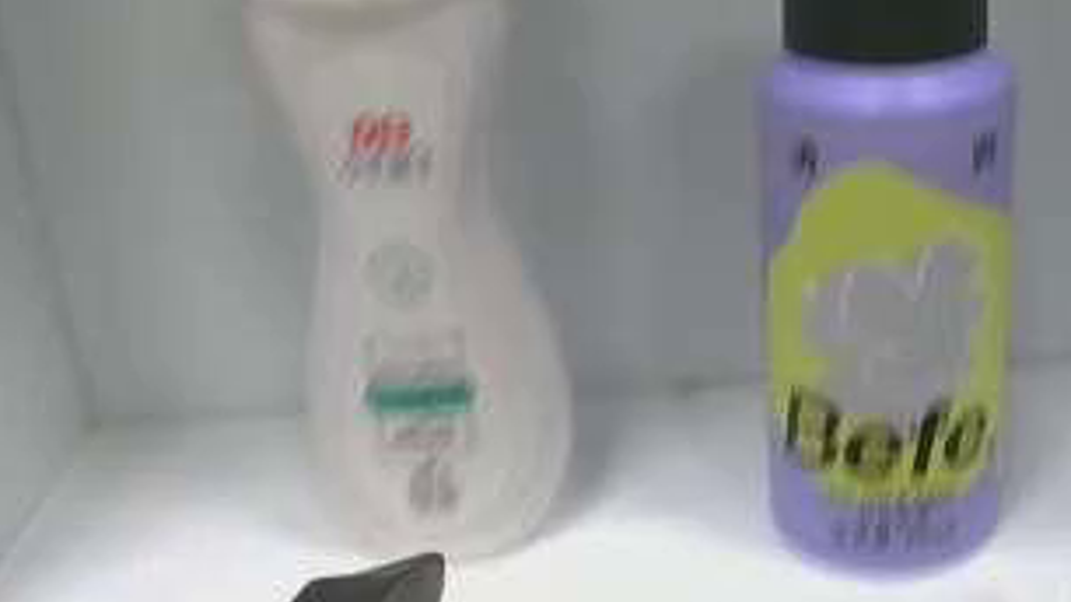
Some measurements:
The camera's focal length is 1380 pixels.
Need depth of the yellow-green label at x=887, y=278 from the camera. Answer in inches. 9.1 inches
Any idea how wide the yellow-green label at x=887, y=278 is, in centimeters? 4.2 centimeters
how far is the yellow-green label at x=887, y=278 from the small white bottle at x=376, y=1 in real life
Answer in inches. 3.7 inches
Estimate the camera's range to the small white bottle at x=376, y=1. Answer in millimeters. 216 millimeters
